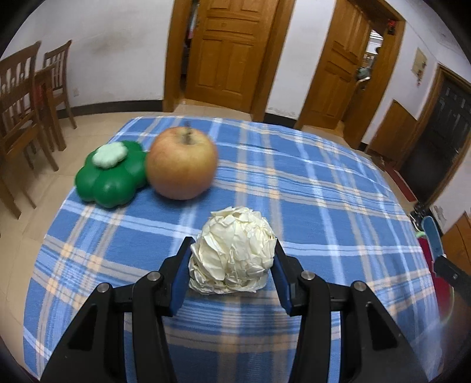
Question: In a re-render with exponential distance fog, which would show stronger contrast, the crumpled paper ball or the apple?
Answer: The crumpled paper ball

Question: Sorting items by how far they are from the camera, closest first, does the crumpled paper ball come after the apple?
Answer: No

